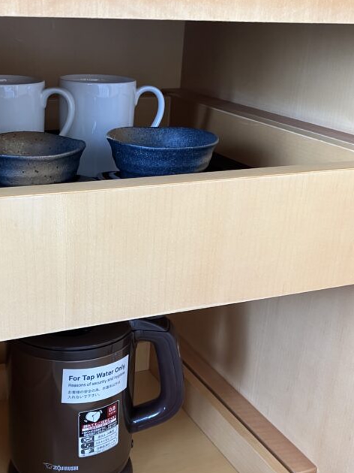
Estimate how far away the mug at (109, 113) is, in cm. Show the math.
Opposite edges: (160, 90), (79, 175)
True size ~ 11.6 cm
Size in the image = sqrt((160 - 79)**2 + (175 - 90)**2) = 117 px
Focal length ~ 620 px
Depth = focal length * true size / size in the image = 620 * 11.6 / 117 = 61.5 cm
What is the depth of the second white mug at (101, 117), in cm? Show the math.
Opposite edges: (160, 90), (79, 175)
True size ~ 11.6 cm
Size in the image = sqrt((160 - 79)**2 + (175 - 90)**2) = 117 px
Depth = focal length * true size / size in the image = 620 * 11.6 / 117 = 61.5 cm
